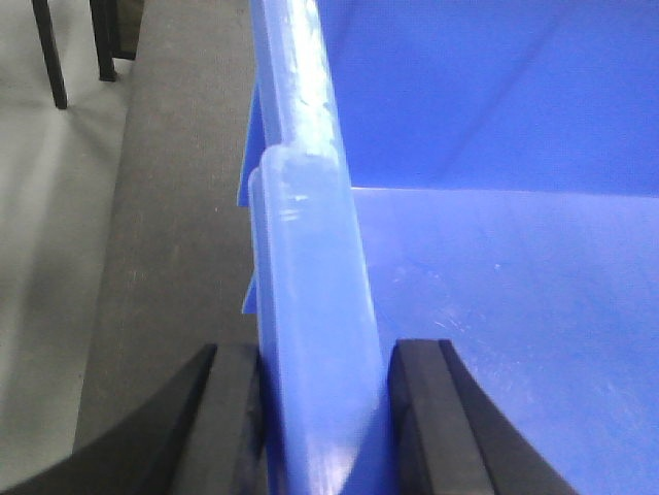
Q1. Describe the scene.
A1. Smooth blue plastic fills much of the right side, with a rounded blue edge running down the middle between two dark gripper fingers. To the left is a grey floor with a darker strip and a paler area. Thin dark legs stand at the top left.

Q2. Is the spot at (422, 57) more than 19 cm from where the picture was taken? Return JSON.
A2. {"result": true}

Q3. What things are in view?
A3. Blue plastic surfaces, dark gripper fingers, grey floor, dark legs

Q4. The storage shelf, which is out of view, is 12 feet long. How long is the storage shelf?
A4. The storage shelf is 12 feet long.

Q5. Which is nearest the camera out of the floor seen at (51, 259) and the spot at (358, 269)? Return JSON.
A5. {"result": "spot at (358, 269)"}

